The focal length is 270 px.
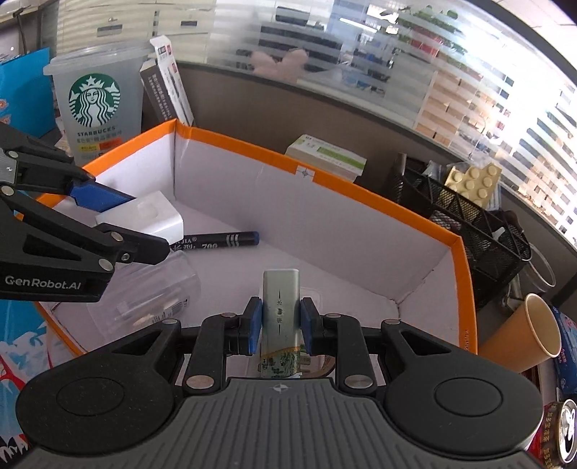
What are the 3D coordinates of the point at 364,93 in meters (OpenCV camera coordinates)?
(0.106, -0.179, 0.284)

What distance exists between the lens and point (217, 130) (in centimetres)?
38.8

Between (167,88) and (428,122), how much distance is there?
327 millimetres

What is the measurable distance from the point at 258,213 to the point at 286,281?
114 millimetres

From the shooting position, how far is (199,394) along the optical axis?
0.167 ft

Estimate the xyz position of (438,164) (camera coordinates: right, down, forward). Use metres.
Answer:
(0.190, -0.089, 0.270)

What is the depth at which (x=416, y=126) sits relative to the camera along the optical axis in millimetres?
279

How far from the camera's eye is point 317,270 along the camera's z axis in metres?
0.264

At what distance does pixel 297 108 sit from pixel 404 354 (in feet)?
1.078

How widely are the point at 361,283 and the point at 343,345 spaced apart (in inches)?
7.49

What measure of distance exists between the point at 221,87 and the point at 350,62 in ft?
0.612

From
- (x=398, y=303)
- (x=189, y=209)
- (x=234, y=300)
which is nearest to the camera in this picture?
(x=234, y=300)

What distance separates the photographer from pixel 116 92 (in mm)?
241

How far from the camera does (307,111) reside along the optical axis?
1.048 ft

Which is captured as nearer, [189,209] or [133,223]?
[133,223]

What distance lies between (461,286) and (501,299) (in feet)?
0.757

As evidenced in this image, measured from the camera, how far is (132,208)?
15.6cm

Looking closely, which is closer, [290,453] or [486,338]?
[290,453]

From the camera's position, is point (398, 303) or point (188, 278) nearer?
point (188, 278)

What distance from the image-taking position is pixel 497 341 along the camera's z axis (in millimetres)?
192

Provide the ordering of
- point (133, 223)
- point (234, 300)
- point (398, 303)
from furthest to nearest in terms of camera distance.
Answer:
point (398, 303) → point (234, 300) → point (133, 223)

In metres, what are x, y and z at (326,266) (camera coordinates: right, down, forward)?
(0.047, 0.026, 0.260)

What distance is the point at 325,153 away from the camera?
311 mm
